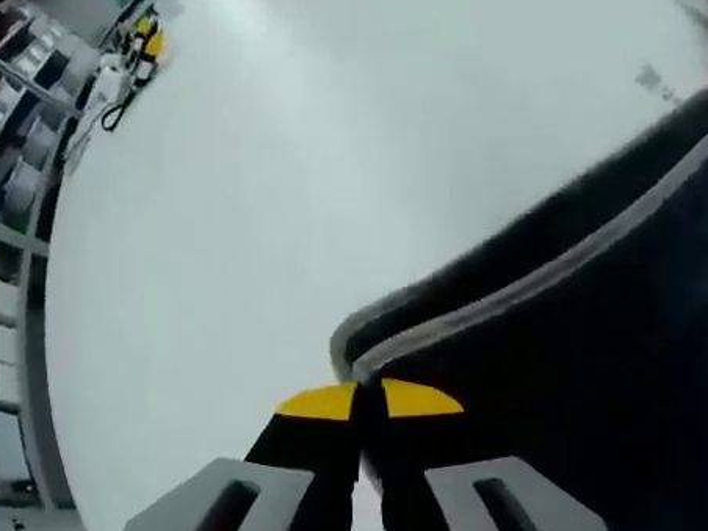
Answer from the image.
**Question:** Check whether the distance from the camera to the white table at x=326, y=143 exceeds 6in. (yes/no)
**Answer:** yes

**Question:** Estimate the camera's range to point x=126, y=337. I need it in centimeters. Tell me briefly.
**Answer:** In camera coordinates, point x=126, y=337 has a depth of 29.3cm.

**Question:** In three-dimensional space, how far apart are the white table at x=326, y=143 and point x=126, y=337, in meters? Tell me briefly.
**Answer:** Straight-line distance, the white table at x=326, y=143 to point x=126, y=337: 0.292m.

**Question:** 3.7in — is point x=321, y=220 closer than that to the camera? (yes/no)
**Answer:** no

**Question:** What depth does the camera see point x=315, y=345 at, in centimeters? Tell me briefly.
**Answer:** Relative to the camera, point x=315, y=345 sits at a depth of 19.1cm.

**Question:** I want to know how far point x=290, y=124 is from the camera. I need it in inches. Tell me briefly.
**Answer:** The camera sees point x=290, y=124 at a depth of 9.6in.

